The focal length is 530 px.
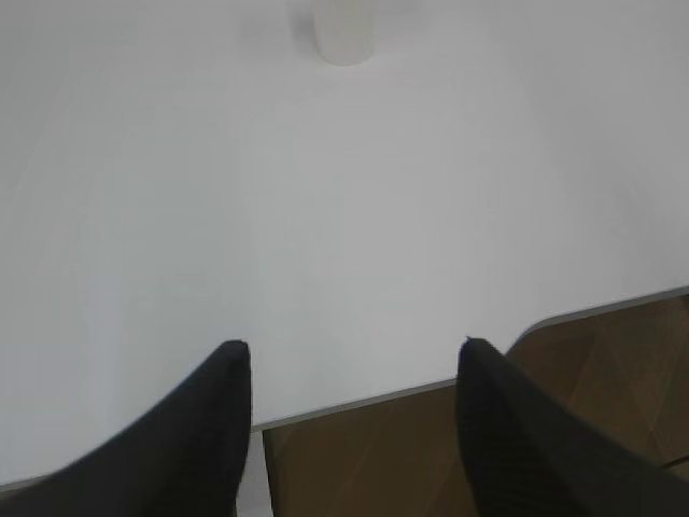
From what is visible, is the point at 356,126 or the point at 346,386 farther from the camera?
the point at 356,126

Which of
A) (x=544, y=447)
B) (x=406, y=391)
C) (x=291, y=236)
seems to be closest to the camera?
(x=544, y=447)

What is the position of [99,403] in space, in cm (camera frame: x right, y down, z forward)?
(-16.1, 10.7, 35.1)

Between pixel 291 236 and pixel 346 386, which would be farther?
pixel 291 236

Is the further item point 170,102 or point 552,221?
point 170,102

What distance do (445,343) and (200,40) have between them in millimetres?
387

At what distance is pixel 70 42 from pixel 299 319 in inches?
15.60

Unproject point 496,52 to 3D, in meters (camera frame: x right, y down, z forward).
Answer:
(0.143, -0.177, 0.502)

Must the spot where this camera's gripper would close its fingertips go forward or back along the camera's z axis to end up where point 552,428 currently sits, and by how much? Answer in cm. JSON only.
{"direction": "back", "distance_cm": 3.9}

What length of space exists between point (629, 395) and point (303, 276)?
3.278 ft

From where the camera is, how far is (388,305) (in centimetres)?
37.5

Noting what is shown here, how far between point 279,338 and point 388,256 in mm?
100

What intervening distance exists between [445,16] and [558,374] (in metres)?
0.875

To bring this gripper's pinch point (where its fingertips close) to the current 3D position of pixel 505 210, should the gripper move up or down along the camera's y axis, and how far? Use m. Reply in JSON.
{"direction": "up", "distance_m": 0.055}

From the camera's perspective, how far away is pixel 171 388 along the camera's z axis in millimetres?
354

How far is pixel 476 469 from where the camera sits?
0.105 meters

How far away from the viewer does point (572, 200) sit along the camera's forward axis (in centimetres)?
41.1

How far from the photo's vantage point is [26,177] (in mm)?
454

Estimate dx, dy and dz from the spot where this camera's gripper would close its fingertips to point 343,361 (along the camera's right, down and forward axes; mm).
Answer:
(-3, 49, 235)

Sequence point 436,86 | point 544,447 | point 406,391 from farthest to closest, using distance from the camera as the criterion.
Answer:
point 436,86 > point 406,391 > point 544,447

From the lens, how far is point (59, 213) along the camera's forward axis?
43.3cm

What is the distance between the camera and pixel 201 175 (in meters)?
0.445

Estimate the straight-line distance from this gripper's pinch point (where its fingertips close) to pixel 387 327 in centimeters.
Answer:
24.9

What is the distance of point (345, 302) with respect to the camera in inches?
14.88

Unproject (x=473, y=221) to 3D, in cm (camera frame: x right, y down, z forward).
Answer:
(9.9, -1.5, 40.7)

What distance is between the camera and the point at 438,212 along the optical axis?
413 mm

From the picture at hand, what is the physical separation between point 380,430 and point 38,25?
2.920 feet
